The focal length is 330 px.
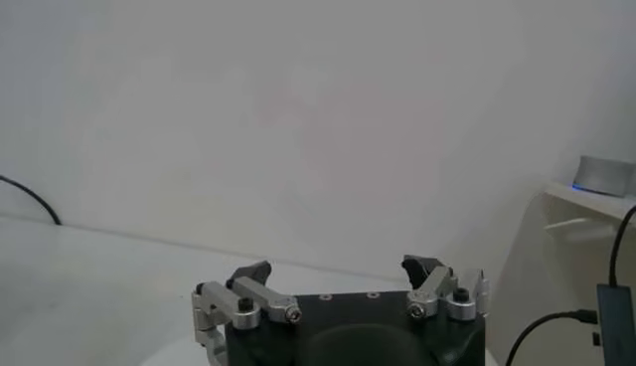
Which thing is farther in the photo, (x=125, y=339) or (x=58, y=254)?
(x=58, y=254)

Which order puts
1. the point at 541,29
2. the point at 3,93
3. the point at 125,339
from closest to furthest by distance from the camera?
1. the point at 125,339
2. the point at 541,29
3. the point at 3,93

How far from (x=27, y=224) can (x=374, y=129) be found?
2.095 ft

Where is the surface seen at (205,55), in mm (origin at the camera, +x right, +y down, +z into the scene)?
(-187, -216, 526)

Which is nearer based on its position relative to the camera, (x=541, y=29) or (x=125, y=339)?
(x=125, y=339)

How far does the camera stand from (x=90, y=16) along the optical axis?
0.522 m

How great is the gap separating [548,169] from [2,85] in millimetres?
926

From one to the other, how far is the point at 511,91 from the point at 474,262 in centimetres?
29.2

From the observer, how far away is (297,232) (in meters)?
0.584

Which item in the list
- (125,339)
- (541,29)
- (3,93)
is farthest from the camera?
(3,93)

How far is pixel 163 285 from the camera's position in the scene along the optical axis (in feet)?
1.515

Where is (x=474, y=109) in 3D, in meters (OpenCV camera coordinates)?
(0.245, -0.126, 0.519)

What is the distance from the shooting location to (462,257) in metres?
0.577

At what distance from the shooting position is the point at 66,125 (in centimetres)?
56.3

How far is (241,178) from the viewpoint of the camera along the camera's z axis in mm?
568

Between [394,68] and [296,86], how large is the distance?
0.513 feet

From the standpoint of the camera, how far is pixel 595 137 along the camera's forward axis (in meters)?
0.518

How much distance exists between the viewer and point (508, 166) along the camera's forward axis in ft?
1.761

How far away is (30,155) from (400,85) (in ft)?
2.146

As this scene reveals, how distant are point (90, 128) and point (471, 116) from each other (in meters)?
0.642

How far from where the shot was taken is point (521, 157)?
532mm

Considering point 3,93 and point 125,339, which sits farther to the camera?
point 3,93

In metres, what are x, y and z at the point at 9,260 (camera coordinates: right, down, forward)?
(-0.451, 0.102, 0.470)
